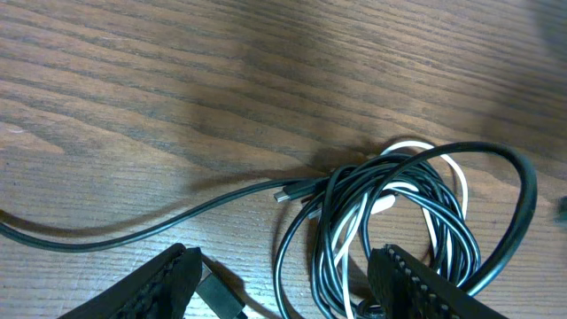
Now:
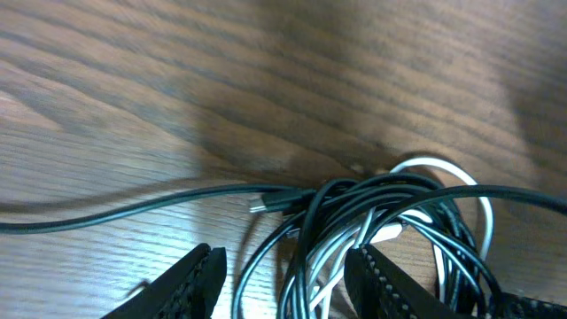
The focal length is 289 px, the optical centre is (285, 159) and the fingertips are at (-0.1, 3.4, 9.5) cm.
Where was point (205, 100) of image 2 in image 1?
[183, 119]
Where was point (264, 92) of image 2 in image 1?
[231, 108]
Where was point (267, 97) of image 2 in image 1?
[235, 112]
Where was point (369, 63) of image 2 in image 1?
[317, 77]
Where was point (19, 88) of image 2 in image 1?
[29, 122]
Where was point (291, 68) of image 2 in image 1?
[252, 87]
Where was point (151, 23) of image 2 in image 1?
[135, 61]
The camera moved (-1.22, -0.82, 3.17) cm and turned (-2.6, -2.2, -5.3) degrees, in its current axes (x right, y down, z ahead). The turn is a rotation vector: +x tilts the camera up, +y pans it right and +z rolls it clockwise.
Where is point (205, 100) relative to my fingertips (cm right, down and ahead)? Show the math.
Same point in image 1: (183, 119)
Lens distortion: small
Without the rotation = (183, 119) rotated by (2.6, 2.2, 5.3) degrees = (199, 97)
Shift in x = 199 - 205 = -6 px, too small to triangulate
Depth ≈ 14.0 cm
Right of the camera = (x - centre x) * depth / focal length = (205 - 285) * 14.0 / 289 = -3.9 cm
Down from the camera = (y - centre y) * depth / focal length = (100 - 159) * 14.0 / 289 = -2.9 cm
From the fingertips = (right, down, depth) - fingertips = (-3.9, -2.9, 14.0) - (-0.1, 3.4, 9.5) = (-3.8, -6.3, 4.5) cm
Is that point where the fingertips would close? no
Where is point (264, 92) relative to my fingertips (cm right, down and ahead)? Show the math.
Same point in image 1: (231, 108)
Lens distortion: small
Without the rotation = (231, 108) rotated by (2.6, 2.2, 5.3) degrees = (247, 90)
Shift in x = 247 - 264 = -17 px
Pixels from centre = 247 - 285 = -38 px
Depth = (focal length * move right - pixels from centre * move ahead) / shift = (289 * (-1.22) - (-38) * 3.17) / (-17) = (-352.58 - (-120.46)) / (-17) = -232.12 / (-17) = 13.7 cm
Right of the camera = (x - centre x) * depth / focal length = (264 - 285) * 13.7 / 289 = -1.0 cm
Down from the camera = (y - centre y) * depth / focal length = (92 - 159) * 13.7 / 289 = -3.2 cm
From the fingertips = (right, down, depth) - fingertips = (-1.0, -3.2, 13.7) - (-0.1, 3.4, 9.5) = (-0.9, -6.6, 4.2) cm
Is that point where the fingertips would close? no
